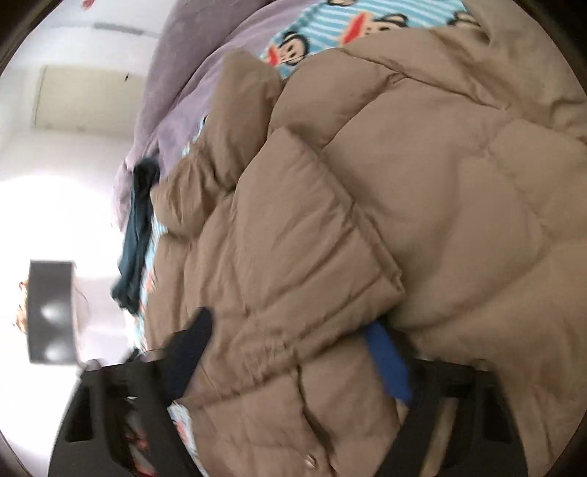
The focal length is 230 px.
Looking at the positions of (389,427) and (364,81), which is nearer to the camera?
(389,427)

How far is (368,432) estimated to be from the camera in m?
0.09

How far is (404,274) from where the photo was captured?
3.66 inches

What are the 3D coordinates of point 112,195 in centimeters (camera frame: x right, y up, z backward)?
(-76.8, 24.3, -74.1)

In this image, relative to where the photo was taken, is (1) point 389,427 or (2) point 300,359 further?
(2) point 300,359

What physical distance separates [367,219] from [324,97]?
0.09 meters

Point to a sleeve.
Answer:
(294, 239)

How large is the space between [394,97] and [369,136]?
3.0 cm

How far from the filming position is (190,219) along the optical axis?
0.21 metres

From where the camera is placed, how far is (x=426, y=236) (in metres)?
0.09

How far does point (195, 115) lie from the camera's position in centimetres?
35.0

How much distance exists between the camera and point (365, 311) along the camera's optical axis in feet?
0.31

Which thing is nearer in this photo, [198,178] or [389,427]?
[389,427]

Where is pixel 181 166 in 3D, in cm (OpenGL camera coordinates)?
(-11.9, 9.4, -21.6)

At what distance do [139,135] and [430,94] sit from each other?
0.80 meters

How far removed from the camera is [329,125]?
128 mm

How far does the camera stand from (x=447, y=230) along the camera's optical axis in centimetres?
7.8
